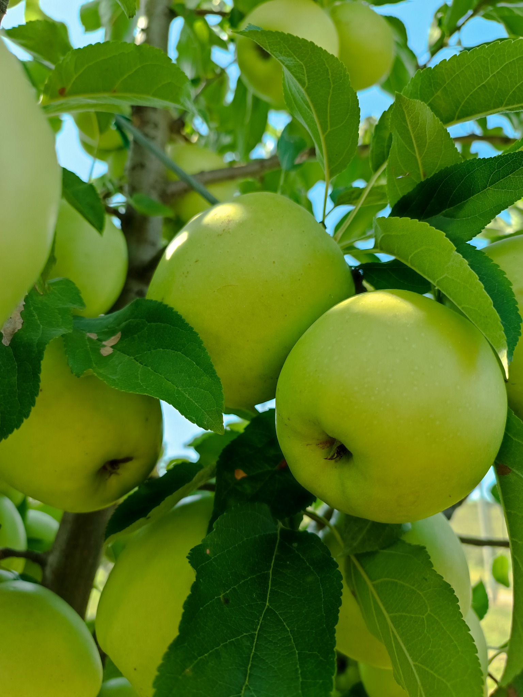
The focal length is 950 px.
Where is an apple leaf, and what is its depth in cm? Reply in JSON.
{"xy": [151, 358], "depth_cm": 32.1}
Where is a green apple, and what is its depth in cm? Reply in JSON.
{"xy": [391, 408], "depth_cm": 28.3}
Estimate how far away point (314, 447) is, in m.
0.310
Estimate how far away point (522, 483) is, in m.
0.317
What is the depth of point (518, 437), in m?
0.312
